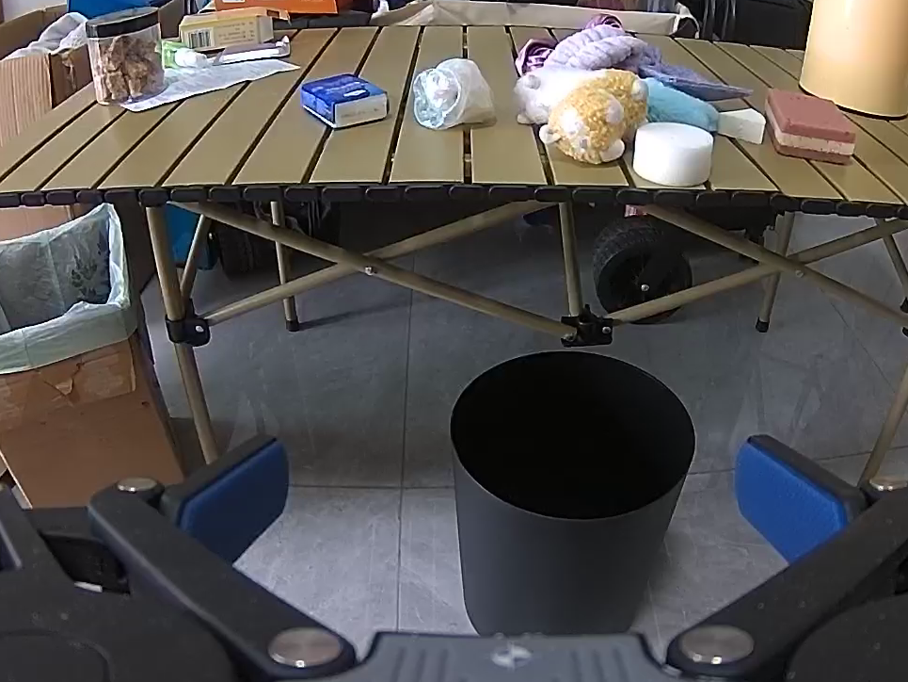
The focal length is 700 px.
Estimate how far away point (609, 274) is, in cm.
116.0
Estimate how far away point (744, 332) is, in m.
1.199
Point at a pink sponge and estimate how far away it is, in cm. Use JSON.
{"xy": [811, 122], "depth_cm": 58.0}
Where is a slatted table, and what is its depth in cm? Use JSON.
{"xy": [235, 158], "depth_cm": 53.1}
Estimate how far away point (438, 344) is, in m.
1.146
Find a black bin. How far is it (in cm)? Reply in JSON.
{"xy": [571, 497], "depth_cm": 77.5}
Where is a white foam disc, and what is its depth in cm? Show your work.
Position in the image: (671, 153)
Edges: (634, 152), (712, 158)
Span in pixels = √((712 − 634)² + (158 − 152)²) = 78 px
Physical span ≈ 6.1 cm
Depth = focal length × physical span ÷ span in pixels = 700 × 6.1 ÷ 78 = 54.7 cm
